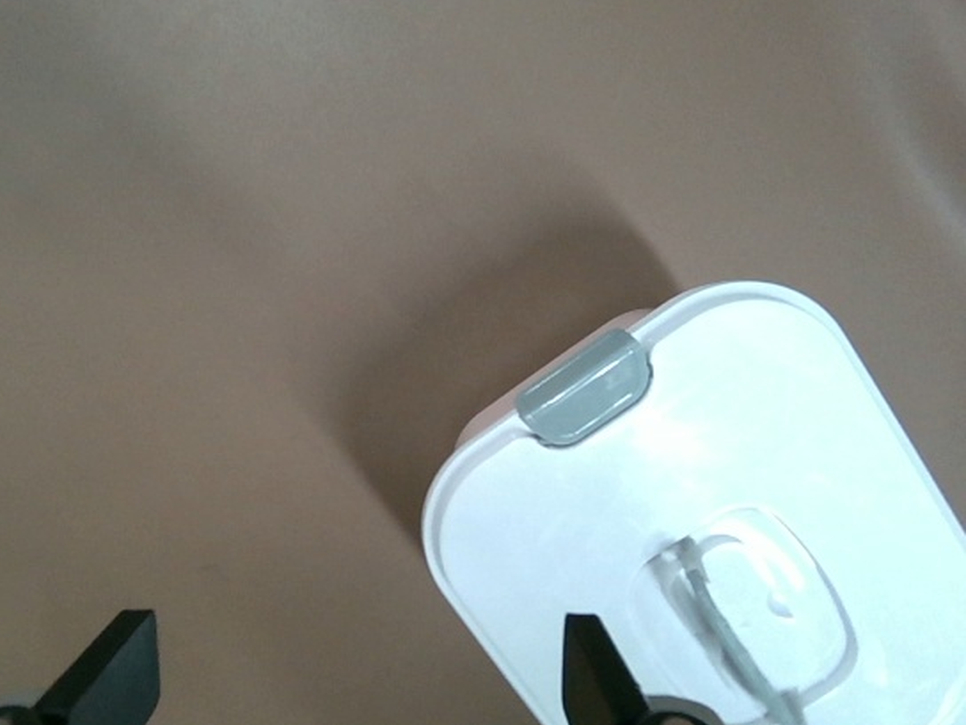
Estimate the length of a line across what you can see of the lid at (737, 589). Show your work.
Real size ~ 23.7 cm
Endpoints: (535, 714), (927, 473)
Size in the image = sqrt((927 - 535)**2 + (714 - 473)**2) = 460 px
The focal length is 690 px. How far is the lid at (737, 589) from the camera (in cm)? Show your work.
Depth = focal length * real size / size in the image = 690 * 23.7 / 460 = 35.5 cm
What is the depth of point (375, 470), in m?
0.501
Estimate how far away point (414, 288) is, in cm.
47.4
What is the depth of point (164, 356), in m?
0.483
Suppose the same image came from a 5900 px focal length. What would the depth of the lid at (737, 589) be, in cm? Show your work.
Depth = focal length * real size / size in the image = 5900 * 23.7 / 460 = 304.0 cm
